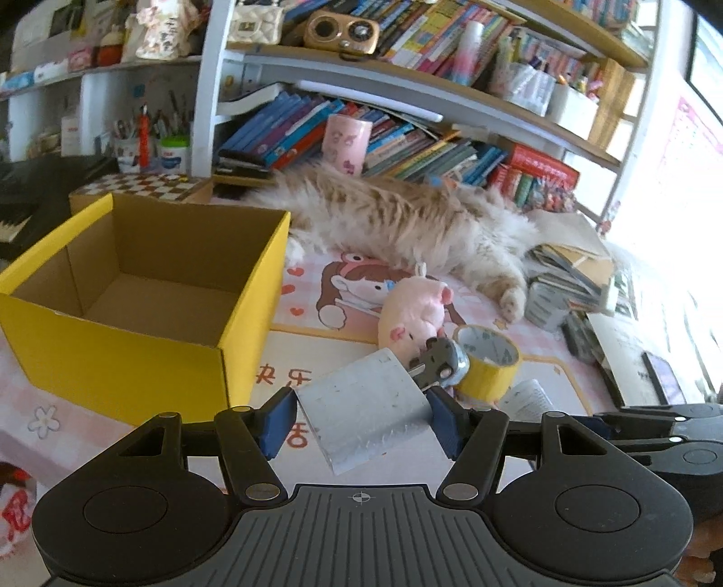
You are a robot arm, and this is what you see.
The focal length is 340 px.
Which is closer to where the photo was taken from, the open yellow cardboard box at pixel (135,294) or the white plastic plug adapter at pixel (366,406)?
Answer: white plastic plug adapter
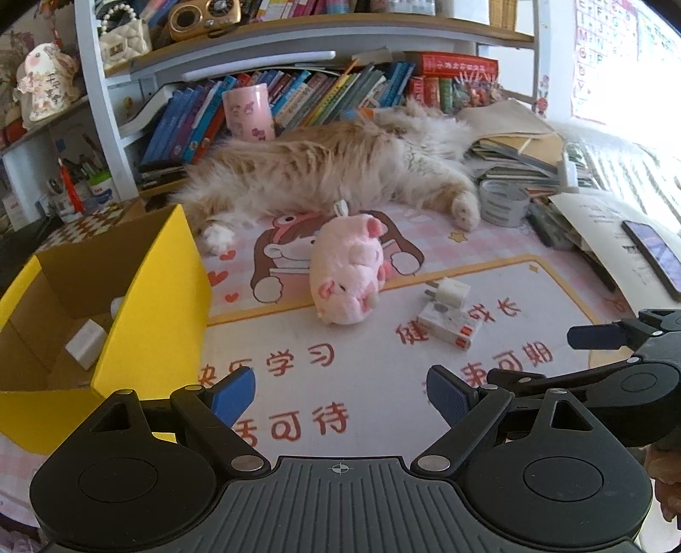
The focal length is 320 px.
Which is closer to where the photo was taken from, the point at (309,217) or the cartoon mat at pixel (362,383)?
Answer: cartoon mat at pixel (362,383)
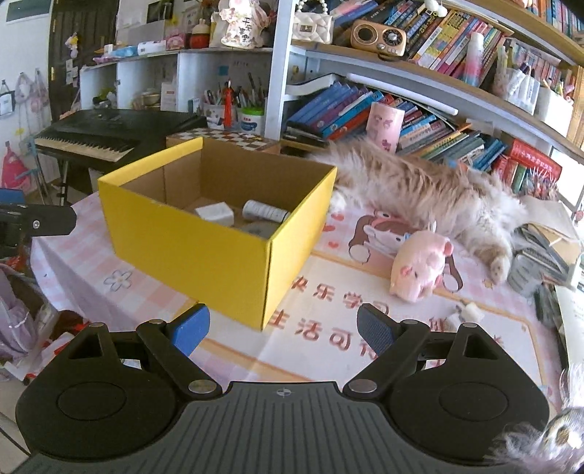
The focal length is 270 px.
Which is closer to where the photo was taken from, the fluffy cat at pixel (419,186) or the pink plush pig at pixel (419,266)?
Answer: pink plush pig
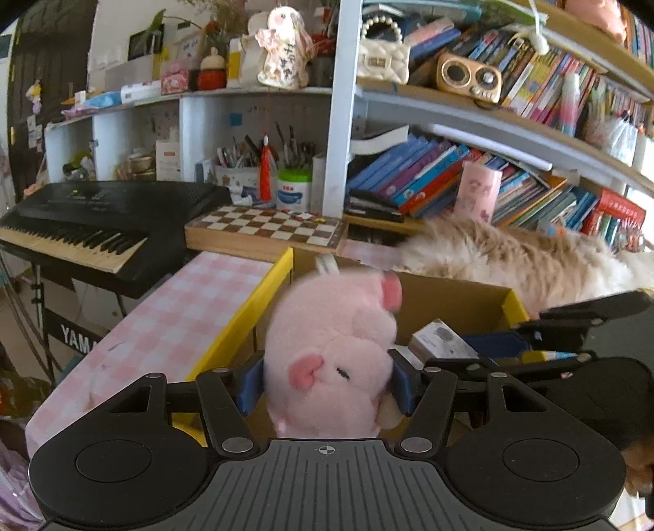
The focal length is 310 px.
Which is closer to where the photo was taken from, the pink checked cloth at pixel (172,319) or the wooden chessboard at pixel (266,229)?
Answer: pink checked cloth
